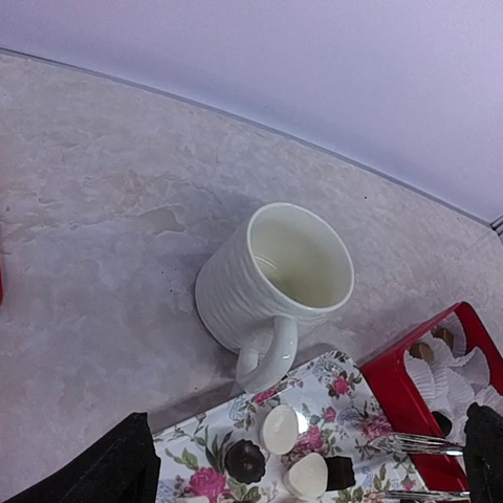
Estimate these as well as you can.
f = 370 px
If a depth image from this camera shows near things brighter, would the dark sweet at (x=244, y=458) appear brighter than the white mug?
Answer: yes
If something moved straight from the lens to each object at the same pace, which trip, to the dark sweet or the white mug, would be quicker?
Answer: the dark sweet
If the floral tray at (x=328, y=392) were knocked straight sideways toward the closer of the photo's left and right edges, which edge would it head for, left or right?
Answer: right
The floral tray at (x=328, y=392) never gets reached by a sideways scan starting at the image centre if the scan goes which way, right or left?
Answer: left
